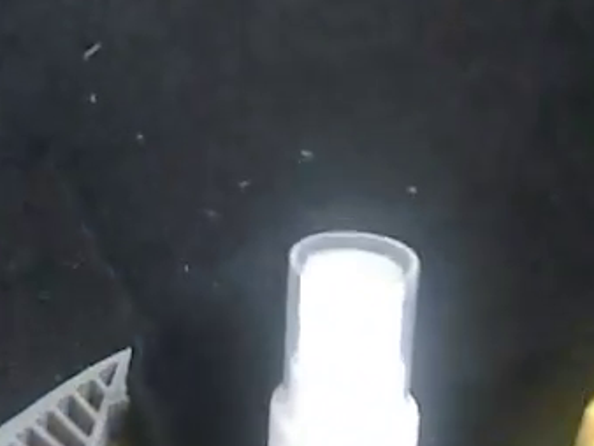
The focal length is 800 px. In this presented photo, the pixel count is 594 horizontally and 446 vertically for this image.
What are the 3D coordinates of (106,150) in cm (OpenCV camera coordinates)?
(-2.7, -1.1, 11.4)

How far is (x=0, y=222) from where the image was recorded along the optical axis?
117 millimetres

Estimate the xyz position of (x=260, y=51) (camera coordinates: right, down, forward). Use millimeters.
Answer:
(-5, -23, 110)

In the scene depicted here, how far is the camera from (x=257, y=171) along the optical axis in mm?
117

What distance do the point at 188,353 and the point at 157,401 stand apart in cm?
1.1

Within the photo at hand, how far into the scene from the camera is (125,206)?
11.7cm

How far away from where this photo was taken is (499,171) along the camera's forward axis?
0.119m

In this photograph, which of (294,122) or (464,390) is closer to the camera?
(294,122)

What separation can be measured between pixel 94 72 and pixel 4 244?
3.1 cm

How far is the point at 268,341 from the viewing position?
0.128m

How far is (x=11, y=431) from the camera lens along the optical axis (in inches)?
4.07

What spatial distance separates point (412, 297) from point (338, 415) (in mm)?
20

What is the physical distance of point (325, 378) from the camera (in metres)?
0.114

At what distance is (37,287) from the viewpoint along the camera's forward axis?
12.2cm

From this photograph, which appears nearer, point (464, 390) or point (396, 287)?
point (396, 287)

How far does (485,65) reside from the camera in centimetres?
11.3

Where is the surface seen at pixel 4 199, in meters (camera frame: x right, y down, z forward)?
(-0.043, -0.004, 0.116)

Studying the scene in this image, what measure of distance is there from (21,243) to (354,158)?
0.169 ft

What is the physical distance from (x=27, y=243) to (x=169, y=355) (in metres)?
0.029

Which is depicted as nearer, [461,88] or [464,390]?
[461,88]

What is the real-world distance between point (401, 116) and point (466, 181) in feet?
0.046
